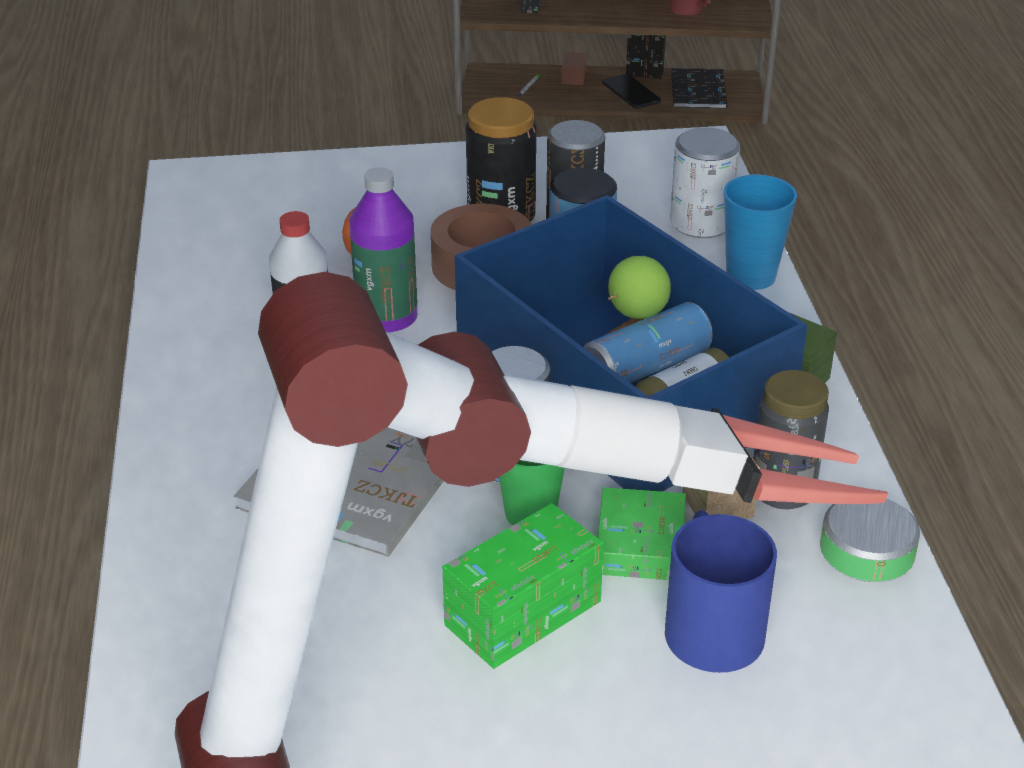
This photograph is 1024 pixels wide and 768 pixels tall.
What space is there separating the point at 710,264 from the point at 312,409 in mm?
787

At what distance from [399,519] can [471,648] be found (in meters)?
0.16

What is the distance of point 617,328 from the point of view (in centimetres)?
161.3

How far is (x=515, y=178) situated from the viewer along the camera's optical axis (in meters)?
1.82

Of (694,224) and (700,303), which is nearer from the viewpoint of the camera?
(700,303)

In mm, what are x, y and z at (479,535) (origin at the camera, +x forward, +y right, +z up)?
(1452, -30, -139)

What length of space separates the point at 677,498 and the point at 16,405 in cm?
161.4

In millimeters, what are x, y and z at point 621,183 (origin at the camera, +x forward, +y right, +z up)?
(1956, 135, 247)

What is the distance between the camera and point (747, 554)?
1.34 metres

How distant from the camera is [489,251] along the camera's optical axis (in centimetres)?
162.6

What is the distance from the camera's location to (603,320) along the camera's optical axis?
67.65 inches

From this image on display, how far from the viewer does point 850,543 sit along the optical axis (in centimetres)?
139.3

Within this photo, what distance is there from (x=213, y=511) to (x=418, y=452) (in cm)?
20.1

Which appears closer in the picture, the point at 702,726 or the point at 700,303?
the point at 702,726

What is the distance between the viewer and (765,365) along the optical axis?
1.50 metres

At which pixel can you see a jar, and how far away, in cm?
(502,155), 179.9 cm

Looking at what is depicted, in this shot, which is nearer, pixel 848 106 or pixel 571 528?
pixel 571 528

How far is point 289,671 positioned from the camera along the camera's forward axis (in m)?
1.02
